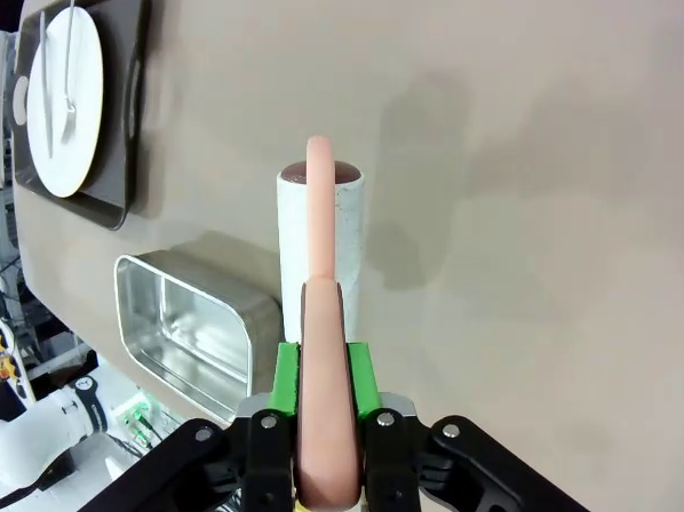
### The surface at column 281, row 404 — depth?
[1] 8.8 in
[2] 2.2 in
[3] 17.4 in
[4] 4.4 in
4

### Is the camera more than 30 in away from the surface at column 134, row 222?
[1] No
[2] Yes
1

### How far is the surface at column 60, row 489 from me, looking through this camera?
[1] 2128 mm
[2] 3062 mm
1

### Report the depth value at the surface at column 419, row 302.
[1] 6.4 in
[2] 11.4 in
2

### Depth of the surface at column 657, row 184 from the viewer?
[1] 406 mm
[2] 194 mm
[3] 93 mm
2

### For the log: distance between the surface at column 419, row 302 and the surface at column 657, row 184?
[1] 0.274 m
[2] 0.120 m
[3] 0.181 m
3

